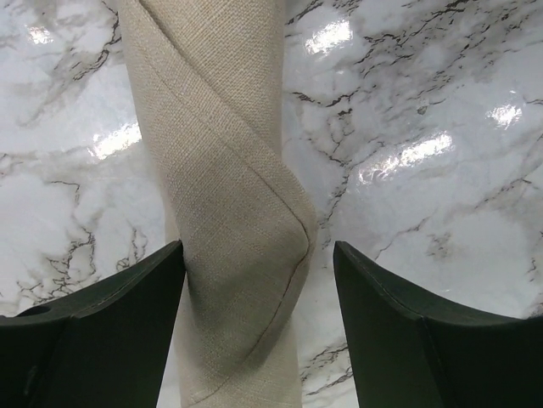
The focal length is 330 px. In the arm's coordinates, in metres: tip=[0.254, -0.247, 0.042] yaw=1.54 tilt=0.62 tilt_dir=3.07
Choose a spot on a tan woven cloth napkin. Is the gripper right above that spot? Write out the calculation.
Tan woven cloth napkin: at (204, 59)
Where the gripper would land: (259, 249)
Error right in the picture ≈ -0.016 m
Error up in the picture ≈ 0.076 m
Picture right, in the arm's axes = (cos(yaw), sin(yaw)) = (cos(1.54), sin(1.54)) = (0.031, 1.000)
Picture up, in the arm's axes = (-sin(yaw), cos(yaw)) = (-1.000, 0.031)
Move = error right × picture right + error up × picture up = -0.016 × (0.031, 1.000) + 0.076 × (-1.000, 0.031) = (-0.076, -0.014) m
New position = tip + move = (0.254, -0.247) + (-0.076, -0.014) = (0.178, -0.261) m
Distance to move = √((-0.076)² + (-0.014)²) = 0.077 m
Lined up (within 0.02 m)? 0.077 ≥ 0.02, so no
